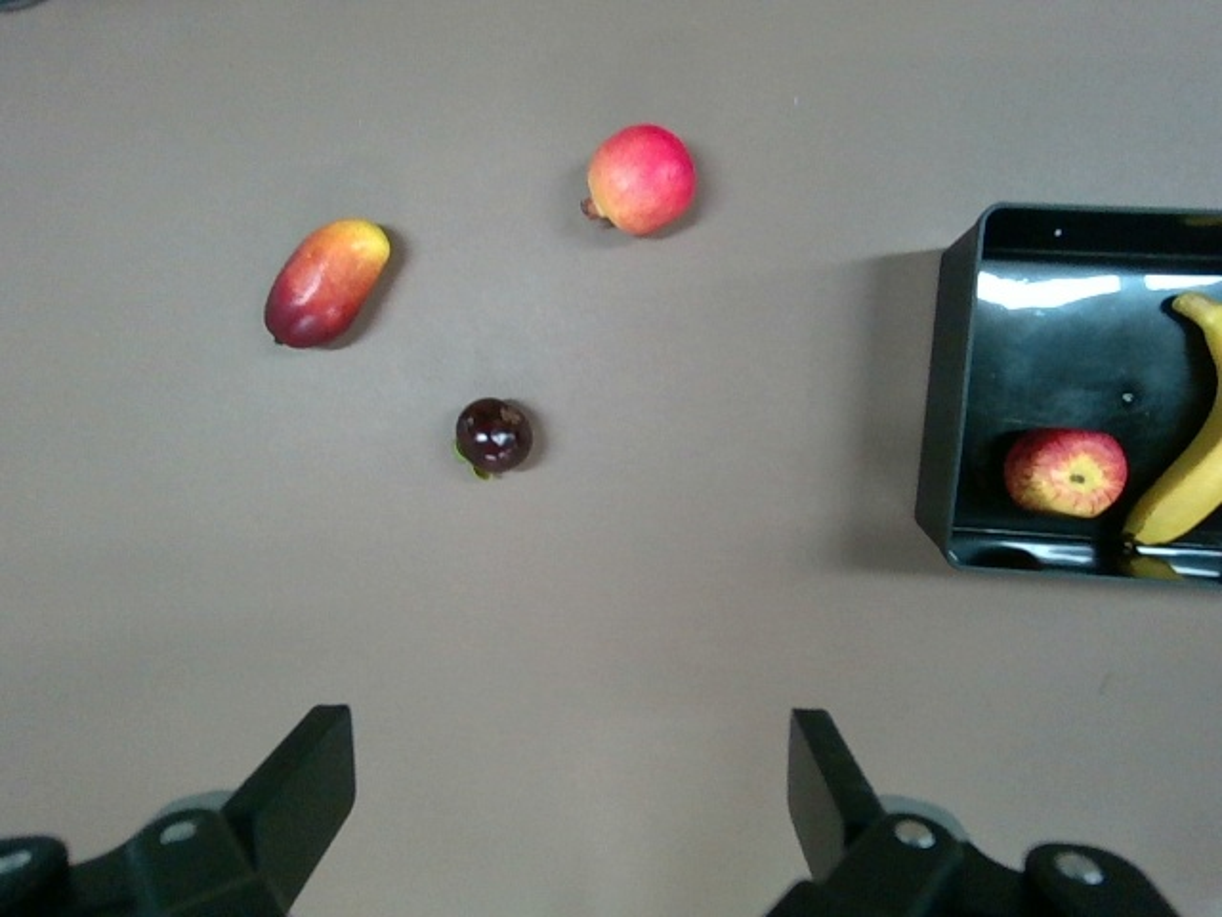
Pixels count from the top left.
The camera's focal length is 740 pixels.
camera fixed. does the box at (1058, 333) move left or right to get centred horizontally? Return JSON.
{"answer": "left"}
Is the measured width of the pinkish-red round fruit at (642, 170) below 0.03 m? Return JSON.
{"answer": false}
Which direction in the image, down or up, should the pinkish-red round fruit at (642, 170) be moved toward the apple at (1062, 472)? Return JSON.
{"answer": "down"}
With the dark purple round fruit at (493, 438) as the goal, is the required motion of the box at (1058, 333) to the left or to the right in the image? Return JSON.
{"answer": "left"}
Is the apple down or up from the box at (1058, 333) as it appears in the image? Return JSON.
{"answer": "down"}
The box at (1058, 333) stays where it is. Does the pinkish-red round fruit at (642, 170) need to be moved left or right to reach it? Return JSON.
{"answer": "right"}
